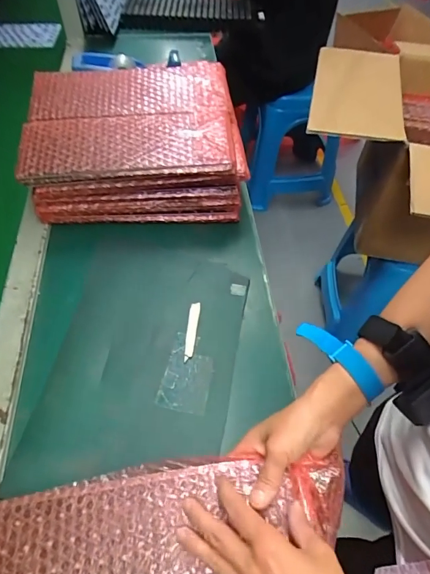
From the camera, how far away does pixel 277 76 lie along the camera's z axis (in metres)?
1.277

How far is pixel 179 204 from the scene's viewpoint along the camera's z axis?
0.564 m

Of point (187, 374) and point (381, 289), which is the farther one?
point (381, 289)

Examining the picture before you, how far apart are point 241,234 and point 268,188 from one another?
1.109 m

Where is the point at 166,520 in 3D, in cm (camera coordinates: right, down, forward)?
(-4.0, 19.5, 32.7)

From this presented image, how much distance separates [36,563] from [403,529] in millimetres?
339

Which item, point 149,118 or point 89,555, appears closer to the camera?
point 89,555

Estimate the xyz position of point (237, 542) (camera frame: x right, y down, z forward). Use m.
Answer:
(0.017, 0.188, 0.288)

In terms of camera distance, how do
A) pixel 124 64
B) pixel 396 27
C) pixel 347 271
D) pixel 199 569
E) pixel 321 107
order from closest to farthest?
pixel 199 569
pixel 124 64
pixel 321 107
pixel 347 271
pixel 396 27

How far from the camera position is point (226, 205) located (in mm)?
570

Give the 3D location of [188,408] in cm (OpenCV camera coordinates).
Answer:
(-2.8, 12.9, 41.7)

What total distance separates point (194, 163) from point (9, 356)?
0.325 m

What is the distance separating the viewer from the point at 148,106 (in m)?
0.565

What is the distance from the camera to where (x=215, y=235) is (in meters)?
0.585

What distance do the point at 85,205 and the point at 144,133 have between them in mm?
130

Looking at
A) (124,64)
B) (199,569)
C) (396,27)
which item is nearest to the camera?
(199,569)

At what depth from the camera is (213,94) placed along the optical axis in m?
0.567

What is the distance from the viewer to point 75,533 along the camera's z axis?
325 mm

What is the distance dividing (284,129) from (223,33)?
19.67 inches

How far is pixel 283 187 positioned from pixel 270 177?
8.9 centimetres

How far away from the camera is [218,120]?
1.793 ft

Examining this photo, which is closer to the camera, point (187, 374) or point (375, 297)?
point (187, 374)

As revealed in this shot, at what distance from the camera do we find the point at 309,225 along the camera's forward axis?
188.3 cm
